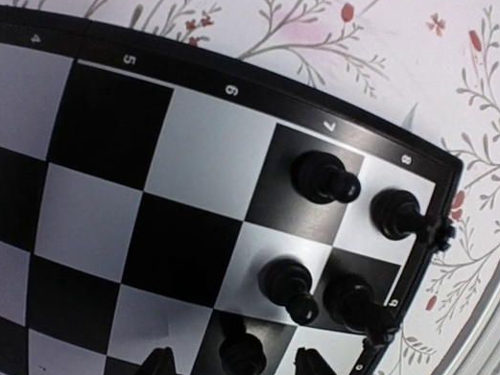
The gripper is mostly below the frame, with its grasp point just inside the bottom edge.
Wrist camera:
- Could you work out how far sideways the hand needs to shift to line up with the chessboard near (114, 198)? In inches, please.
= 1.4 to the left
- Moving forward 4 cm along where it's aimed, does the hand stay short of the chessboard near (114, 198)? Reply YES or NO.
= NO
